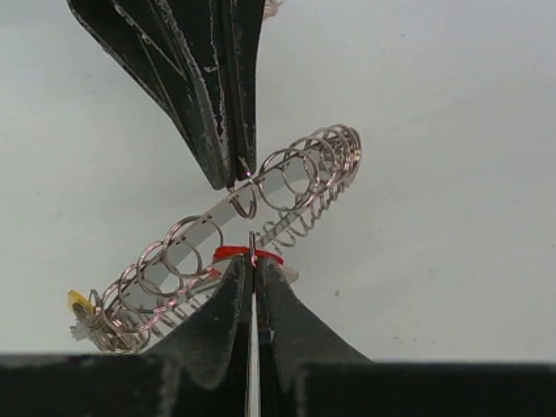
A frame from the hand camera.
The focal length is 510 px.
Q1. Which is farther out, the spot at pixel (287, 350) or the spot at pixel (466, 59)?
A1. spot at pixel (466, 59)

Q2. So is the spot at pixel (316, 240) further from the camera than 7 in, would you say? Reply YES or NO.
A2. YES

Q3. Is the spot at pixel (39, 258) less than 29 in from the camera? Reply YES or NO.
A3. YES

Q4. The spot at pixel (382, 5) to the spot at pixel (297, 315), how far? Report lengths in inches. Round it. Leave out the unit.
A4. 20

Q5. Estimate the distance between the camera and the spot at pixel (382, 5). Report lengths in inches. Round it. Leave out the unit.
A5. 21

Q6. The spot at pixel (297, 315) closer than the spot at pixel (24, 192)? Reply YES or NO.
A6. YES

